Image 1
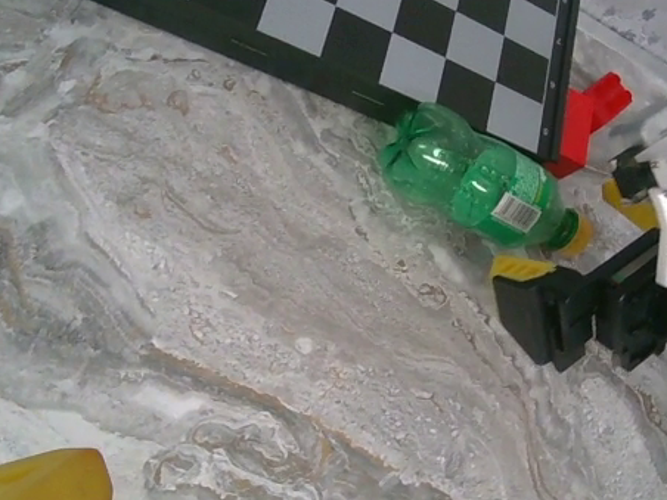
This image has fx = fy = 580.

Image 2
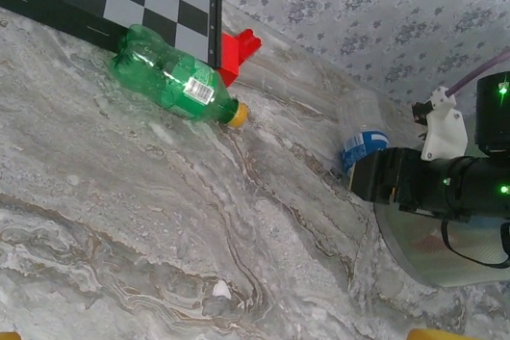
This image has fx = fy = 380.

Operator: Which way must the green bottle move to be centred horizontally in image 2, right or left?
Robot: right
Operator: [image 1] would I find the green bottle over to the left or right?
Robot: right
